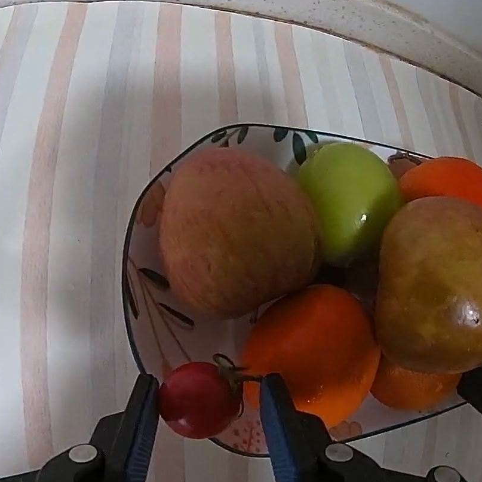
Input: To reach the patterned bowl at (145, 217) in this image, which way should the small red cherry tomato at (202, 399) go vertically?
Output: up
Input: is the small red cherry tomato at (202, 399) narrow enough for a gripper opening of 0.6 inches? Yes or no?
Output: no
